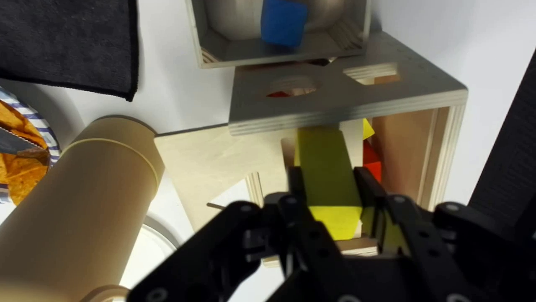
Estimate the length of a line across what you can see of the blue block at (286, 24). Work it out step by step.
Actual span ≈ 3.2 cm
Edges: (261, 20), (304, 28)
Apparent span = √((304 - 261)² + (28 - 20)²) = 44 px
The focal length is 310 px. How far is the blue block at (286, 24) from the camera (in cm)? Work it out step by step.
Distance = focal length × actual span / apparent span = 310 × 3.2 / 44 = 22.5 cm
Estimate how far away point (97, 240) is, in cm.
21.5
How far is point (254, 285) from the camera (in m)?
0.524
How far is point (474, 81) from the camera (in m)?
0.326
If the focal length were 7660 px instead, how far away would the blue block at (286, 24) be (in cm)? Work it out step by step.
Distance = focal length × actual span / apparent span = 7660 × 3.2 / 44 = 557.1 cm
